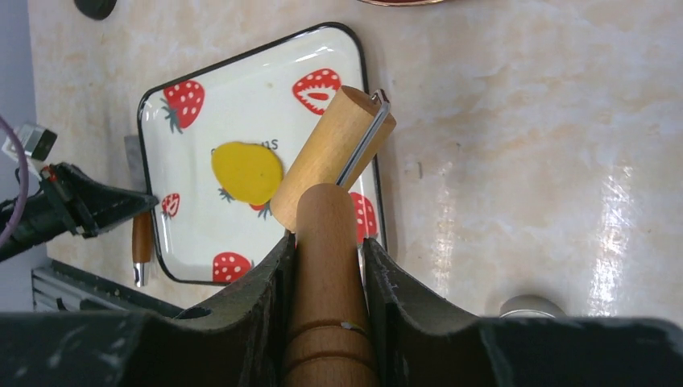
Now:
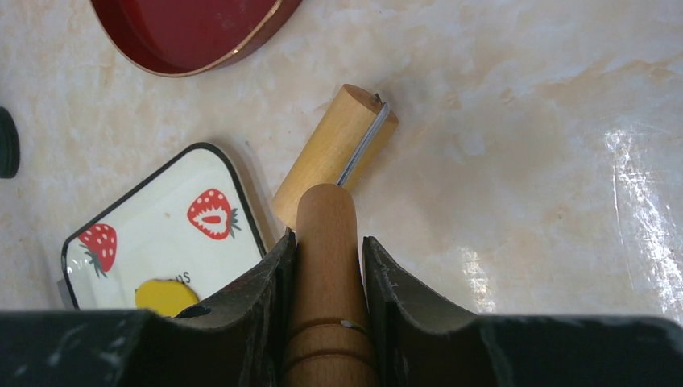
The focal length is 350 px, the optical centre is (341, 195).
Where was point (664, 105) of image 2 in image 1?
out of view
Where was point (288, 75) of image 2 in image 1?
[462, 38]
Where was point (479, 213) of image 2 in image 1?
[586, 208]
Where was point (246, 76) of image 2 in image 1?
[418, 23]
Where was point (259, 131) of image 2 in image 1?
[412, 75]
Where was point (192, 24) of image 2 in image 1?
out of view
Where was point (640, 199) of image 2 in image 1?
out of view
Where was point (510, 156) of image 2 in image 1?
[632, 174]
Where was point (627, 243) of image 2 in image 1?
out of view
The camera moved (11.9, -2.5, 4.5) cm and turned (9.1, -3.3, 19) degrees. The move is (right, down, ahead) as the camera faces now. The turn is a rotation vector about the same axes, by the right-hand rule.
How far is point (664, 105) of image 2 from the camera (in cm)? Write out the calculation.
In image 1: out of view, so can't triangulate
Estimated depth ≈ 16.1 cm
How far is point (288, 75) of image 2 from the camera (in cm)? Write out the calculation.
In image 1: (462, 38)
Lens distortion: small
Corrected for the turn = (462, 38) rotated by (-9.1, 3.3, -19) degrees = (430, 66)
Disparity in x = 430 − 288 = 142 px
Pixels from centre = 430 − 341 = 89 px
Depth = (focal length × move right − pixels from centre × move ahead) / disparity = (350 × 11.9 − 89 × 4.5) / 142 = (4165 − 400.5) / 142 = 3764.5 / 142 = 26.5 cm
